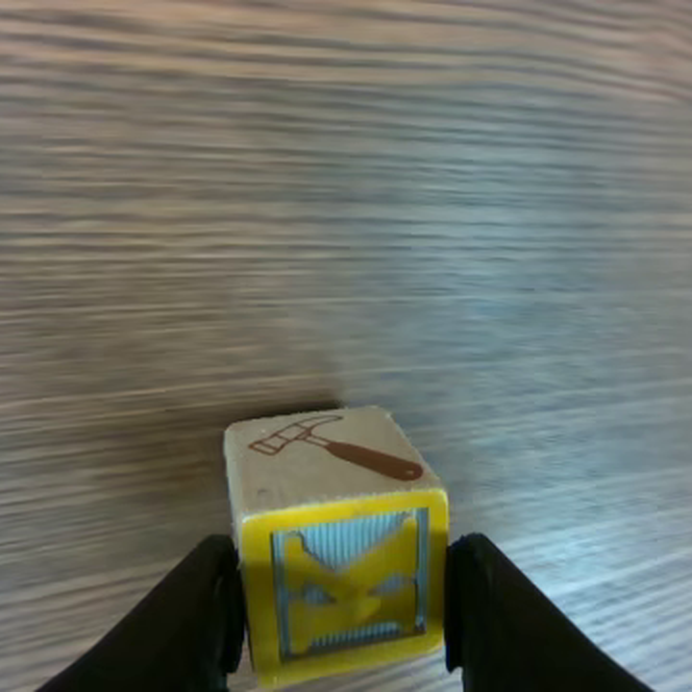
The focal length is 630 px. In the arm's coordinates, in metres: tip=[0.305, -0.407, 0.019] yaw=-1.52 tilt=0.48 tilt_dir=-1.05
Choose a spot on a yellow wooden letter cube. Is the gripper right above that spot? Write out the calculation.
Yellow wooden letter cube: pixel (339, 500)
Spot straight below the gripper: (346, 569)
Gap right in the picture ≈ -0.004 m
Gap up in the picture ≈ 0.015 m
Picture right, in the arm's axes = (cos(yaw), sin(yaw)) = (cos(-1.52), sin(-1.52)) = (0.051, -0.999)
Picture up, in the arm's axes = (-sin(yaw), cos(yaw)) = (0.999, 0.051)
Move = gap right × picture right + gap up × picture up = -0.004 × (0.051, -0.999) + 0.015 × (0.999, 0.051) = (0.015, 0.005) m
New position = tip + move = (0.305, -0.407) + (0.015, 0.005) = (0.320, -0.402) m
Distance to move = √(0.015² + 0.005²) = 0.016 m
Lined up (within 0.02 m)? 0.016 < 0.02, so yes
